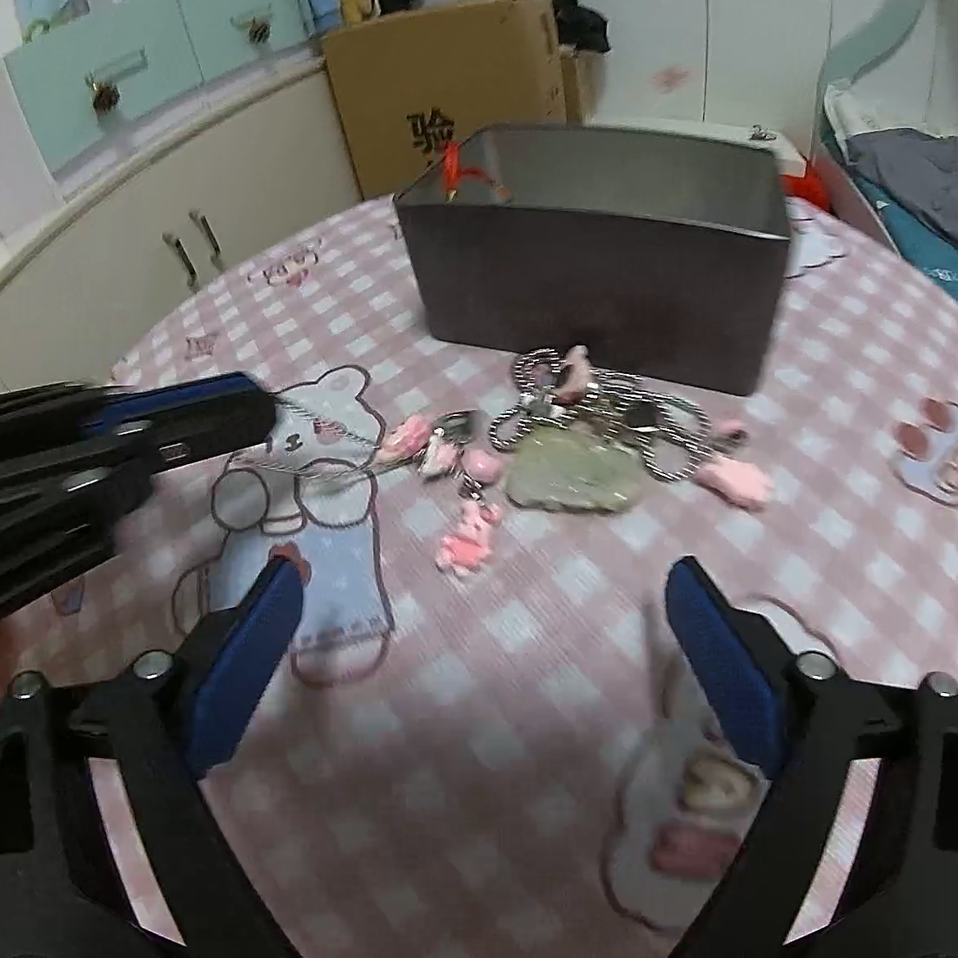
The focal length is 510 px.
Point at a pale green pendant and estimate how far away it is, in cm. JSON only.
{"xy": [558, 467], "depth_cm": 16.2}
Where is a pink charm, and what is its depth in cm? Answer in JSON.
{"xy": [736, 481], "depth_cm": 14.7}
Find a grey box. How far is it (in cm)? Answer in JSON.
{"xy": [645, 248], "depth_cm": 14.8}
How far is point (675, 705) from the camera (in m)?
0.11
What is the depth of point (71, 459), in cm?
8.6
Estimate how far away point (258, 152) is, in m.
0.79
